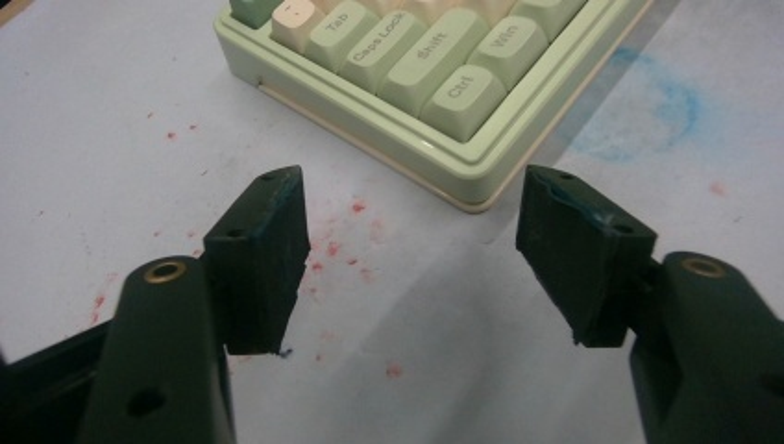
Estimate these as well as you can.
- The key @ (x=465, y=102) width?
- About 1.6 centimeters across.
